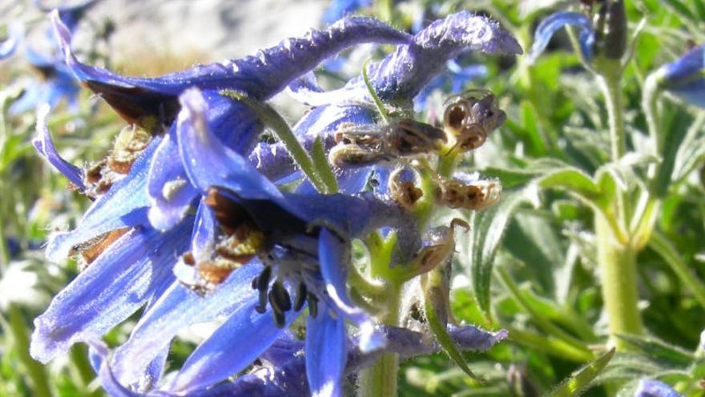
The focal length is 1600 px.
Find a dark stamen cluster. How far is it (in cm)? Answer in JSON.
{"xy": [281, 297], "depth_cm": 14.5}
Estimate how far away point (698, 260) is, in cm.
30.7
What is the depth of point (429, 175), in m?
0.153
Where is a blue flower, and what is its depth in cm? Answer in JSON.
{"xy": [223, 108], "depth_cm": 14.5}
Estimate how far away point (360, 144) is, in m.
0.151
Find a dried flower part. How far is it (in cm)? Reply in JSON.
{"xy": [384, 142], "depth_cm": 14.8}
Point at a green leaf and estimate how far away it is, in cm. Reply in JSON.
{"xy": [491, 241], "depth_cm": 20.9}
